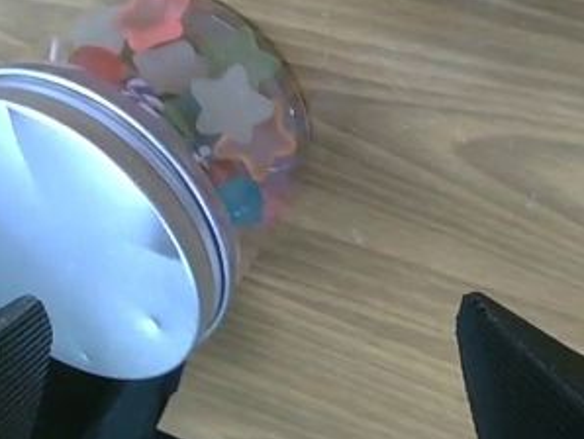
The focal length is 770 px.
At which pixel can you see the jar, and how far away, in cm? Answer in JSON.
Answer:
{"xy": [159, 155], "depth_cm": 16.1}

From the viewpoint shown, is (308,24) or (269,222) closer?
(308,24)

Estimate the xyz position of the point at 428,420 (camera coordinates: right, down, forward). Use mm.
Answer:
(47, 70, 269)

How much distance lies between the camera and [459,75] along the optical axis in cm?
18.9

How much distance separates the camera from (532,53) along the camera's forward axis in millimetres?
179

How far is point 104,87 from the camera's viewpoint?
16.4 centimetres

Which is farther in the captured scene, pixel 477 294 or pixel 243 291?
pixel 243 291

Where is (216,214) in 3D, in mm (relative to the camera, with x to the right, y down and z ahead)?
(-17, -1, 169)

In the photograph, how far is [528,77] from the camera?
18.3cm

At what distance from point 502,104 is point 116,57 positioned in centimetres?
9.5

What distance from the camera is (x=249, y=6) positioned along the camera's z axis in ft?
0.66

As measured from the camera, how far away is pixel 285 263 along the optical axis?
9.83 inches

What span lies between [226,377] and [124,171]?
0.16 m

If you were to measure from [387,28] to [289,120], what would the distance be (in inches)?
1.43

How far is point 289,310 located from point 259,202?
66mm

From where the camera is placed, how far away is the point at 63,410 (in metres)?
0.27

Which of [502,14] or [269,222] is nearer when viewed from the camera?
[502,14]

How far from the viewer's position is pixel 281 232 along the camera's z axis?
0.24m
